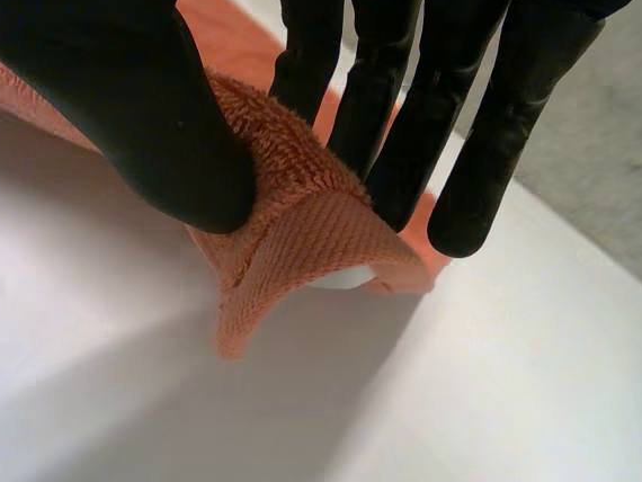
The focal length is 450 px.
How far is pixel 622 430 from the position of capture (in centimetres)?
28.4

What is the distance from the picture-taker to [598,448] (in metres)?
0.257

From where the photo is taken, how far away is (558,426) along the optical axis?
25.4 centimetres

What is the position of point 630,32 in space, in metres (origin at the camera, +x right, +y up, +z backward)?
(0.380, 0.257, -0.542)

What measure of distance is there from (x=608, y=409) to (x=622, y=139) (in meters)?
0.422

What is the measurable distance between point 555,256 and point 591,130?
0.205 m

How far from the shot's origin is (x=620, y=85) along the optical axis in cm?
56.1

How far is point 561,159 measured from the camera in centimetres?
61.8

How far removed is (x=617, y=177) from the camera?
587 millimetres

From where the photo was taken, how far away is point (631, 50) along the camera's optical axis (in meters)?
0.546

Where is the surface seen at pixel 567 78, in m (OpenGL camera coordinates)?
(0.329, 0.218, -0.590)

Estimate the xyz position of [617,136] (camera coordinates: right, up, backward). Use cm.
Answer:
(38.8, 13.6, -57.6)

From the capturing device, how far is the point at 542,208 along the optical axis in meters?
0.615

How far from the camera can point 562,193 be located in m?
0.627

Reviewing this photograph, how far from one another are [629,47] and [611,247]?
257 millimetres
